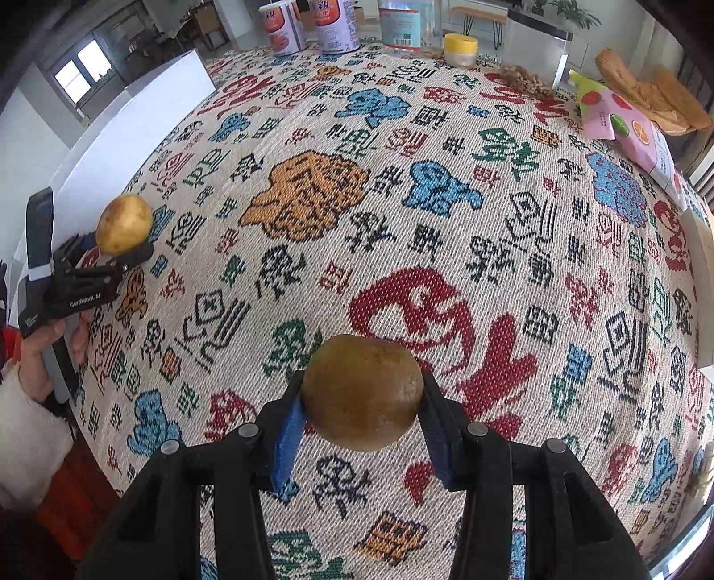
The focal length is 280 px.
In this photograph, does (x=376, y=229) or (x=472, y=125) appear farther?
(x=472, y=125)

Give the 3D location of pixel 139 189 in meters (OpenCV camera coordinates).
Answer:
(-0.293, -0.155, 0.250)

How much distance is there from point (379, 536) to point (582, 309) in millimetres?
189

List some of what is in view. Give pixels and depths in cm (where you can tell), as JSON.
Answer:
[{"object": "desk", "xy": [447, 188], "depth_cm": 18.1}, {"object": "pink packet", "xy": [625, 125]}, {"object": "round brownish fruit", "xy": [361, 392], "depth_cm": 9.2}]

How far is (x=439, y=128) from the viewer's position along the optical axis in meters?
0.205

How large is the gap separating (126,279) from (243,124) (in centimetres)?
21.6

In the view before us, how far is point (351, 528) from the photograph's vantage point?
121 millimetres

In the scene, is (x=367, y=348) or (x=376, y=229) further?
(x=376, y=229)

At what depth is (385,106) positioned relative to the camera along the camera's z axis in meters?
0.224

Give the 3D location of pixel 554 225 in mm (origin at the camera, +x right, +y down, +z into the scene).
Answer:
(145, -61, 162)

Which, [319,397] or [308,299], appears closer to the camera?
[319,397]

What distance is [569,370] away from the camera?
5.18 inches

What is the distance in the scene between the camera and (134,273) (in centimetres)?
20.2

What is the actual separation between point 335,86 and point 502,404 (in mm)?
354

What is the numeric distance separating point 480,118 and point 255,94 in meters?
0.293

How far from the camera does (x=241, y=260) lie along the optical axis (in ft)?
0.602

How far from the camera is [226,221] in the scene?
0.654 feet

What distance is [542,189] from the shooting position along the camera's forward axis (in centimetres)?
17.1
